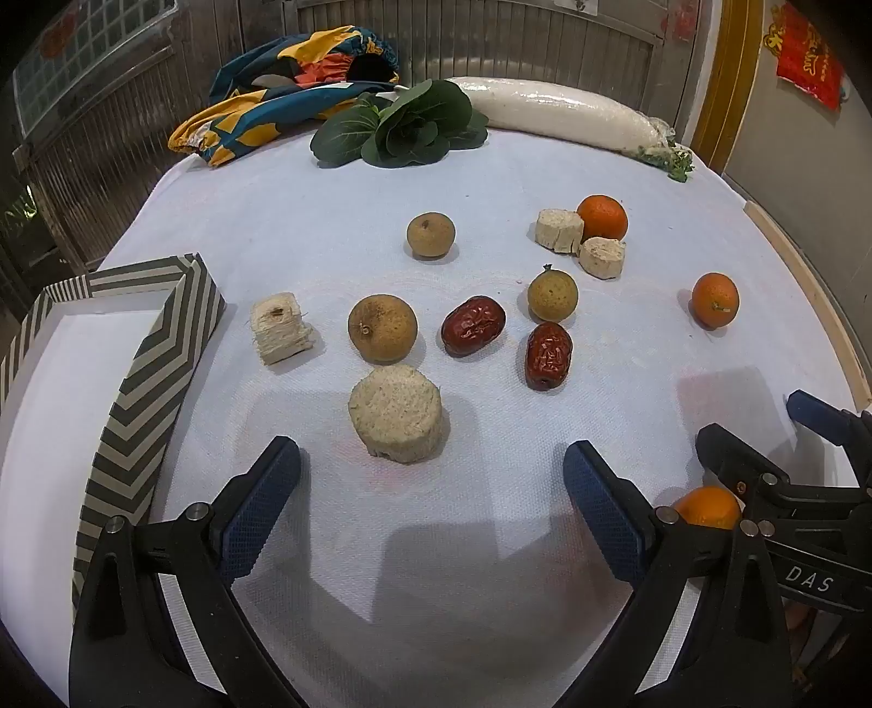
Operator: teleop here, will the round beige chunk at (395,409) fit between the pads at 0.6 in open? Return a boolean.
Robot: false
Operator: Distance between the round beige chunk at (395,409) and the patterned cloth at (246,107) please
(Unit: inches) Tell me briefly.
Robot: My estimate is 16.3 in.
